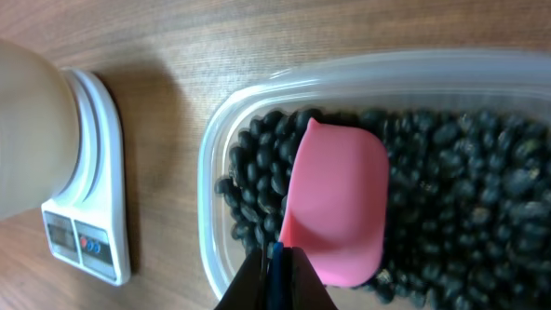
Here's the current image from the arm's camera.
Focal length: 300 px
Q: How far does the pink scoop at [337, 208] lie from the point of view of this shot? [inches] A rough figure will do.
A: 5 inches
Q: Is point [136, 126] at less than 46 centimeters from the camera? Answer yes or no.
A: Yes
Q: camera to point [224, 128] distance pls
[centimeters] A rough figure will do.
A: 14 centimeters
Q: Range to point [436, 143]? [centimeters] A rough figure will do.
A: 13 centimeters
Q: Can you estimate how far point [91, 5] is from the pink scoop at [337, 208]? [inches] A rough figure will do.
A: 14 inches
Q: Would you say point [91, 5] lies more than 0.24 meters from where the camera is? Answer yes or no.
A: Yes
